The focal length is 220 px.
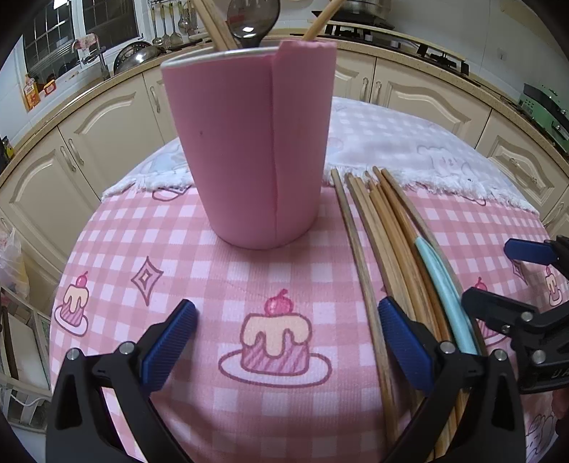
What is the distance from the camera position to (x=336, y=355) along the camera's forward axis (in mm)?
96

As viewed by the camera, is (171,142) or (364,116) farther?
(364,116)

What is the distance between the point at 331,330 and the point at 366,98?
0.791 metres

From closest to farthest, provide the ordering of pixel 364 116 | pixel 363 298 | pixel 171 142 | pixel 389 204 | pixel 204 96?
pixel 204 96
pixel 363 298
pixel 389 204
pixel 171 142
pixel 364 116

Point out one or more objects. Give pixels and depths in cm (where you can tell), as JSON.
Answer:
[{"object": "light blue knife sheath", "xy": [447, 296], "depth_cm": 9.5}, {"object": "pink utensil cup", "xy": [253, 151], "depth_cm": 8.1}, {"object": "dark spoon", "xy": [252, 20]}, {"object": "stove", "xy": [385, 33]}]

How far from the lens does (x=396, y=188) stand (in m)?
0.161

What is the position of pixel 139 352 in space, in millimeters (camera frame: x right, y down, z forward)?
(-57, 47, 63)

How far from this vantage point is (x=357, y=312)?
109 mm

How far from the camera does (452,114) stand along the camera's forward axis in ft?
1.541

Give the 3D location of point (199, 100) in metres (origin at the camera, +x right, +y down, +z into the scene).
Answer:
(-0.030, -0.047, 0.065)

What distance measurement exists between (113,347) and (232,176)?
125 millimetres

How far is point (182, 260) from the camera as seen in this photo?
0.131 m

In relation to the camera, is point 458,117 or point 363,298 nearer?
point 363,298

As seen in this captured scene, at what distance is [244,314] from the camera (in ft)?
0.362

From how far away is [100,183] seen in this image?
2.392 ft

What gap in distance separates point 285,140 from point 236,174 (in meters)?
0.025

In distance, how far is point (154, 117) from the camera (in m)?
0.800

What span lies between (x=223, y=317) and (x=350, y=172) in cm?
14.3
